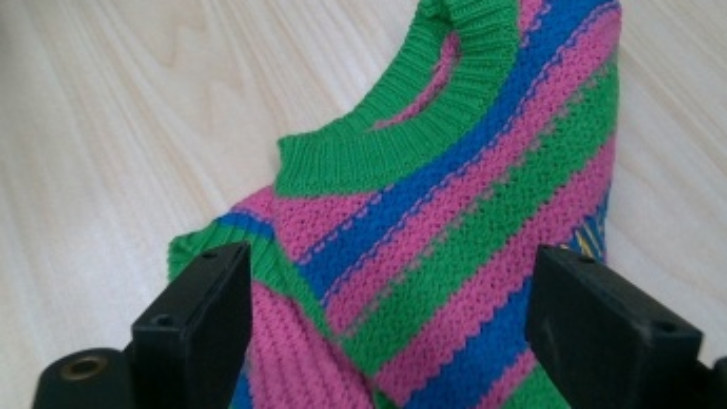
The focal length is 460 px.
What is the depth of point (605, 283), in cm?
8.0
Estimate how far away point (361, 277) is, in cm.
15.2
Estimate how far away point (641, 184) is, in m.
0.17
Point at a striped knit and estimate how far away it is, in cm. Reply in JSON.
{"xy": [397, 397], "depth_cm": 13.6}
